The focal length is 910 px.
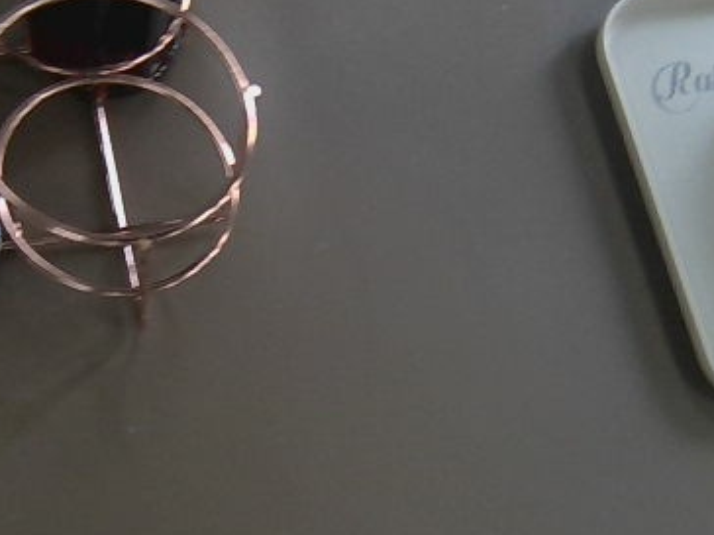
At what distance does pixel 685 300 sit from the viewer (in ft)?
1.404

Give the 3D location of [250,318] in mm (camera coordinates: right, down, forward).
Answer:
(-50, 24, 426)

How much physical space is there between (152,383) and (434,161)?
0.170 metres

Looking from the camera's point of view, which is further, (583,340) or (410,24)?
(410,24)

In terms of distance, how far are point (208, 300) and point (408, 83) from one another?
0.467ft

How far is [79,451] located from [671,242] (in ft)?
0.955

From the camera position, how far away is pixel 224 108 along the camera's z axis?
1.457 ft

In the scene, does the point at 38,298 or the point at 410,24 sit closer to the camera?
the point at 38,298

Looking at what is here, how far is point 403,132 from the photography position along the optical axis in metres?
0.444

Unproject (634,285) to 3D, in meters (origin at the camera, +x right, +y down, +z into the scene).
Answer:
(0.128, 0.008, 0.429)

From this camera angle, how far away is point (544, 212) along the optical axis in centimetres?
43.6

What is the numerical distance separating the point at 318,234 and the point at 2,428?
17.0 centimetres

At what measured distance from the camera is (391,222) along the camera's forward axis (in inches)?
17.10

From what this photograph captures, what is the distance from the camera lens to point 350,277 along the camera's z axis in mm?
429

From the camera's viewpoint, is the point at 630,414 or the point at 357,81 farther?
the point at 357,81

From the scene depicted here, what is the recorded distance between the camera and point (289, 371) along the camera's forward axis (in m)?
0.422

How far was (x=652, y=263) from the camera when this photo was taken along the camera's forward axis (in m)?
0.434

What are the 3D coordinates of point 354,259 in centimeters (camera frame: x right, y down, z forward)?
(-0.1, -0.4, 43.1)

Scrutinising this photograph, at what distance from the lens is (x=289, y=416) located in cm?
41.9

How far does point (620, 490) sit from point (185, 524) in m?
0.199

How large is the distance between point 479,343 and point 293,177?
11.8 cm
